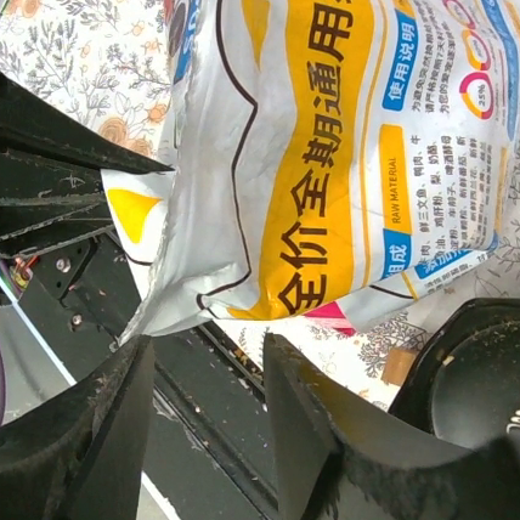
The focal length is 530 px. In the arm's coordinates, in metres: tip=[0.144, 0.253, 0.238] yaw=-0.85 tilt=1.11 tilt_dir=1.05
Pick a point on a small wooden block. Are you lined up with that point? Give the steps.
Small wooden block: pixel (400, 356)
Going straight down, the gripper lands at: (402, 349)
Offset right in the image: about 0.009 m
Offset up in the image: about -0.004 m
Image right, in the arm's axes = (cos(yaw), sin(yaw)) = (cos(-0.85), sin(-0.85)) = (0.660, -0.751)
Image up, in the arm's axes = (-sin(yaw), cos(yaw)) = (0.751, 0.660)
Move = offset right * image right + offset up * image up = 0.009 * (0.660, -0.751) + (-0.004) * (0.751, 0.660) = (0.003, -0.009) m
New position = tip + move = (0.144, 0.253) + (0.003, -0.009) = (0.147, 0.244) m
Distance to move = sqrt(0.003^2 + (-0.009)^2) = 0.009 m
Lined up (within 0.02 m)? 0.009 < 0.02, so yes
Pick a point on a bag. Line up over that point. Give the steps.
Bag: pixel (354, 83)
Going straight down, the gripper lands at: (402, 349)
Offset right in the image: about 0.034 m, ignoring height (the point only appears left of the landing spot because of the viewpoint)
Offset up in the image: about 0.087 m
Image right, in the arm's axes = (cos(yaw), sin(yaw)) = (cos(-0.85), sin(-0.85)) = (0.660, -0.751)
Image up, in the arm's axes = (-sin(yaw), cos(yaw)) = (0.751, 0.660)
Move = offset right * image right + offset up * image up = 0.034 * (0.660, -0.751) + 0.087 * (0.751, 0.660) = (0.088, 0.032) m
New position = tip + move = (0.144, 0.253) + (0.088, 0.032) = (0.232, 0.285) m
Distance to move = sqrt(0.088^2 + 0.032^2) = 0.094 m
Lined up to begin with (within 0.02 m)? 0.094 >= 0.02, so no
